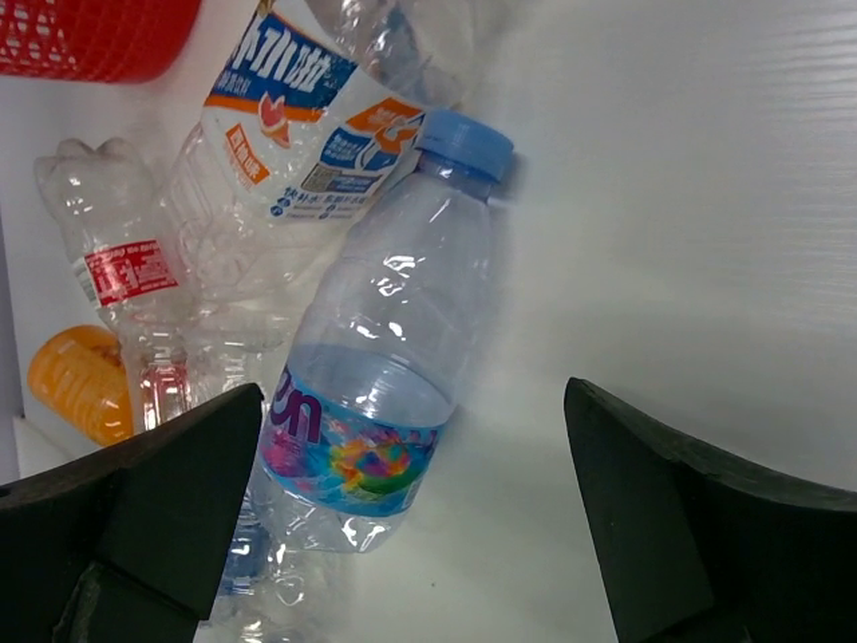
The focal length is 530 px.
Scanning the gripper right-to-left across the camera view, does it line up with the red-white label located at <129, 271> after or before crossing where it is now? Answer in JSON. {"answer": "after"}
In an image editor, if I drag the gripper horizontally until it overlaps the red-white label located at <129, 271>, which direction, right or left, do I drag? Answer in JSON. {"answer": "left"}
